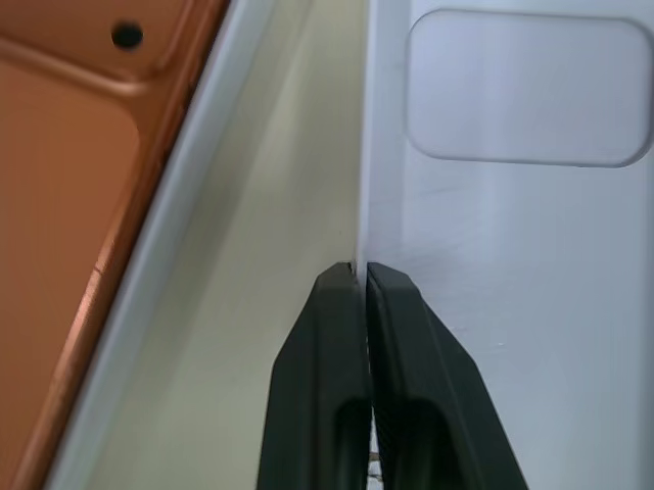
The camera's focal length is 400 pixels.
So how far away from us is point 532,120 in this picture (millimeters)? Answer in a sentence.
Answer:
Point 532,120 has a depth from the camera of 108 millimeters.
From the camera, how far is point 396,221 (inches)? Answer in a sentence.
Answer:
Looking through the camera, point 396,221 is about 4.2 inches away.
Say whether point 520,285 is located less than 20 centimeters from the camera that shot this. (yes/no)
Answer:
Yes.
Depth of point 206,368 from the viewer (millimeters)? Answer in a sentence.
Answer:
Point 206,368 is at a depth of 117 millimeters.
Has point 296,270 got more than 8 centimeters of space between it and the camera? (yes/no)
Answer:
Yes.
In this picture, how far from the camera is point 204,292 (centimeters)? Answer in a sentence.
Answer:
From the lens, point 204,292 is about 11.9 centimeters away.
